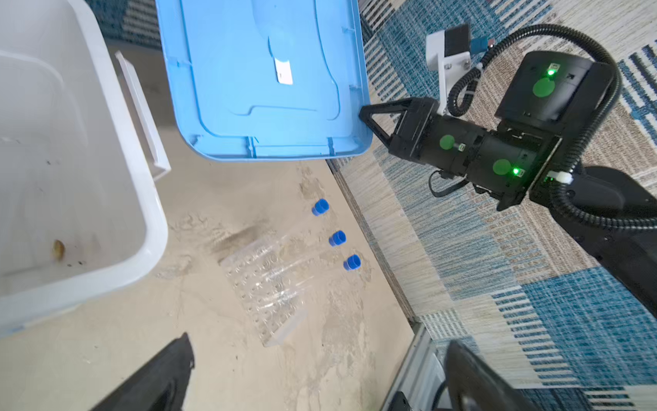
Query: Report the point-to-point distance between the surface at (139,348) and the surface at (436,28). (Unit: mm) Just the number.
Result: 704
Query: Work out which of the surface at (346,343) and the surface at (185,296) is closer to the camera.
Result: surface at (185,296)
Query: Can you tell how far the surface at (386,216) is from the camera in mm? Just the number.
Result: 693
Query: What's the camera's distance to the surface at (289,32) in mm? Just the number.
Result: 314
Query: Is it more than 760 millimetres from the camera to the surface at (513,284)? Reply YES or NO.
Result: NO
